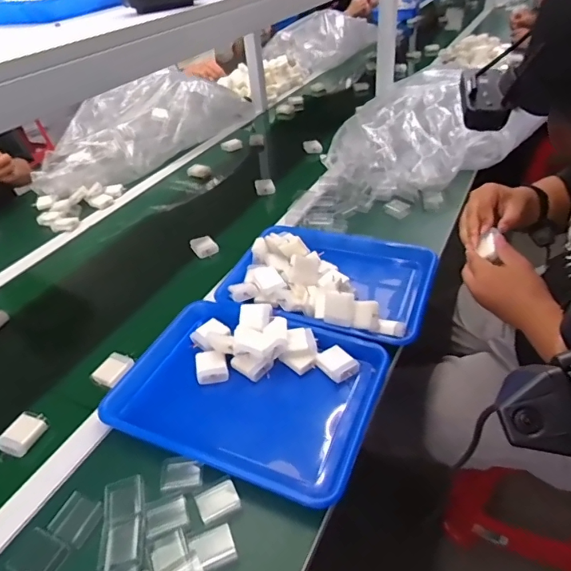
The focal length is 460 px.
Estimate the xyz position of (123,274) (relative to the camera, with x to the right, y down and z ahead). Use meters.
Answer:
(-0.529, -0.035, 1.501)

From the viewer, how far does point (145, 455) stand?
0.59 m

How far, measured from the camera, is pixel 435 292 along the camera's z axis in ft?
3.20

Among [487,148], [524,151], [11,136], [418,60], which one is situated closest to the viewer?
[524,151]

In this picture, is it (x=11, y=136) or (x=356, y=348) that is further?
(x=11, y=136)

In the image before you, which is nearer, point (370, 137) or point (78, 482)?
point (78, 482)

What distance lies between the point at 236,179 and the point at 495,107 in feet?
3.75

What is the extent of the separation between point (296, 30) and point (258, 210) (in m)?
0.81

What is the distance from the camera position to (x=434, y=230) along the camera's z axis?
3.063 feet

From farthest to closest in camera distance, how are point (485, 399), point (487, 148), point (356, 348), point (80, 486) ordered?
point (487, 148) > point (485, 399) > point (356, 348) > point (80, 486)

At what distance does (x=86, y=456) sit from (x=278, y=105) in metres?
1.21

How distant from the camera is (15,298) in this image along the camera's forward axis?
4.240 ft

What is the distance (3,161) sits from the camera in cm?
103.9

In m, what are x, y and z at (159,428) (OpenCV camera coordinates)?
(-0.156, 0.177, 0.569)

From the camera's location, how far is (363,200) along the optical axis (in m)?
0.97

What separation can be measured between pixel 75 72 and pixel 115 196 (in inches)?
72.56

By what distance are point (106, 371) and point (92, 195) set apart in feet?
1.88

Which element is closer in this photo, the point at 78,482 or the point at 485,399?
the point at 78,482

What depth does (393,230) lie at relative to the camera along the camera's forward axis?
0.94 metres

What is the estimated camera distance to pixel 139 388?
2.023ft

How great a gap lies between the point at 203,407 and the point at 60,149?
0.90 metres

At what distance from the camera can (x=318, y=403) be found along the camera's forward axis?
0.61m

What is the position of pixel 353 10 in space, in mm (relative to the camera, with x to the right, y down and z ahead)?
(339, -1362, 2270)
